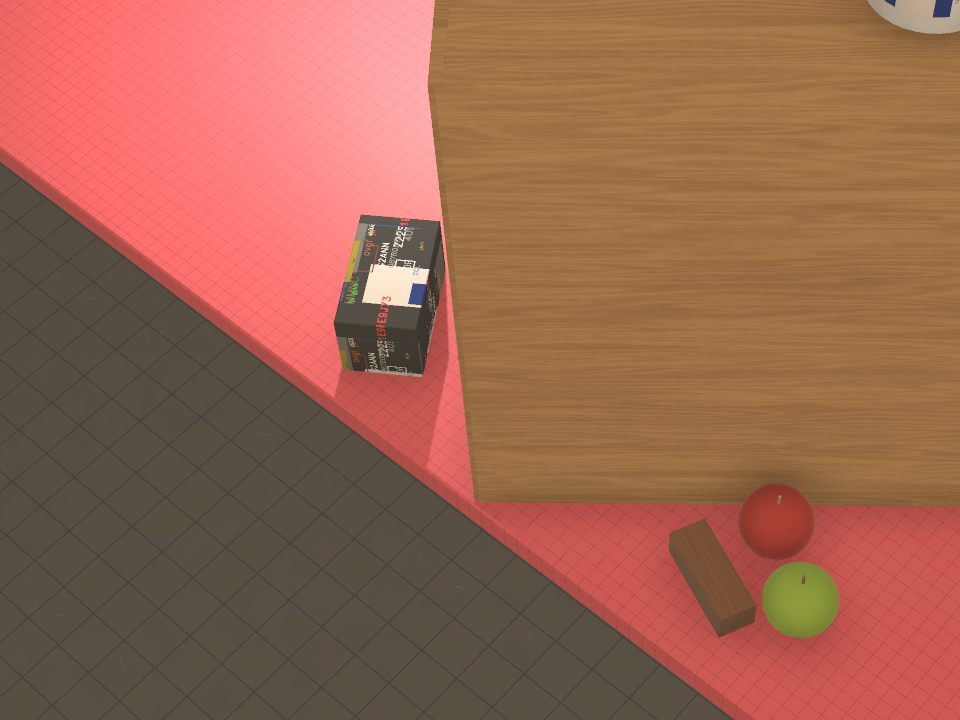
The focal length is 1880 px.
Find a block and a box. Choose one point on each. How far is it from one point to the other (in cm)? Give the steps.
Block: at (712, 578), depth ≈ 151.2 cm
Box: at (390, 295), depth ≈ 164.6 cm
Difference across the image ≈ 35.3 cm
Depth difference = 164.6 - 151.2 = 13.4 cm
Total distance = √(difference across the image² + depth difference²) = √(35.3² + 13.4²) = 37.8 cm
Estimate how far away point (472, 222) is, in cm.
130.0
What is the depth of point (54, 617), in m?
2.383
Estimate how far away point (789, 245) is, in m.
1.304
